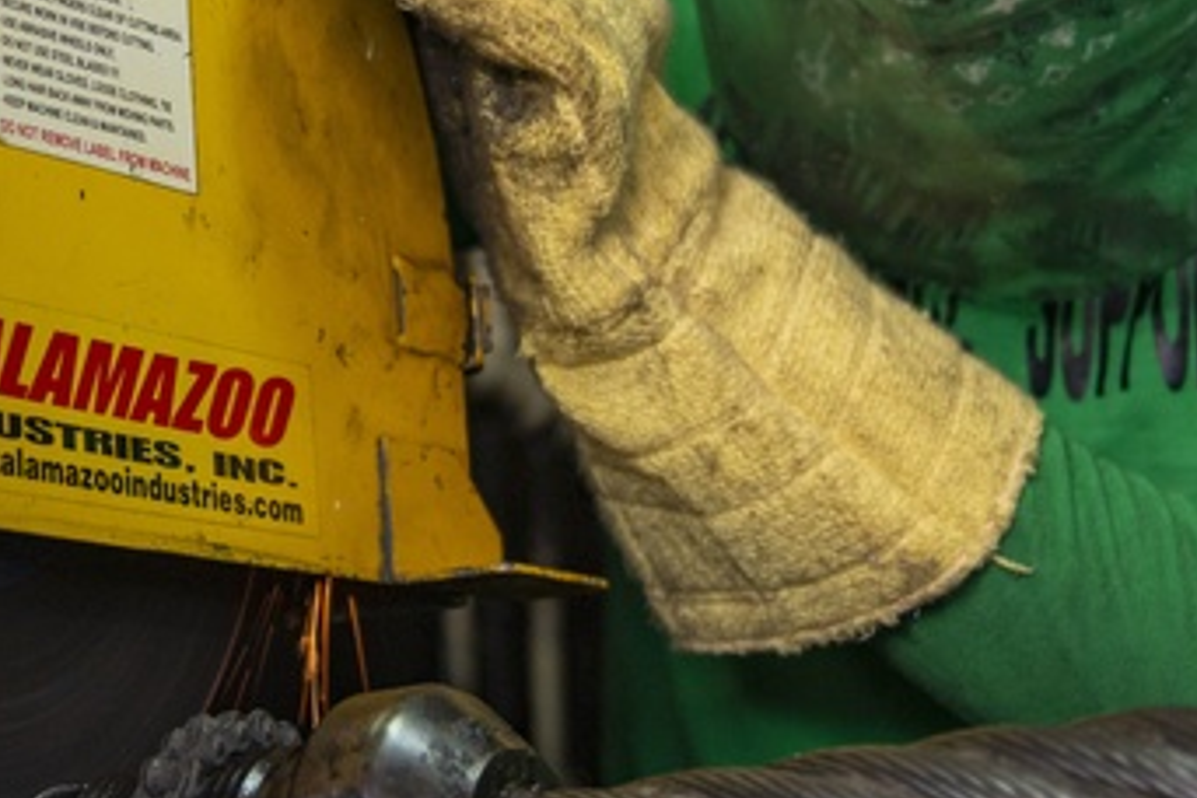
Say the depth of the glove cuff located at (792, 442). Answer in m.
=> 1.37 metres
Order the yellow machine guard and the spot at (792, 89) by distance to the camera: which is closest?
=> The yellow machine guard
How far does the left yellow glove located at (649, 222) lie from the point of view of this shot? Answer in m.
=> 1.38 metres
What depth would a depth sensor at the camera report for the spot at (358, 351)? Answer in m.
=> 1.33 metres
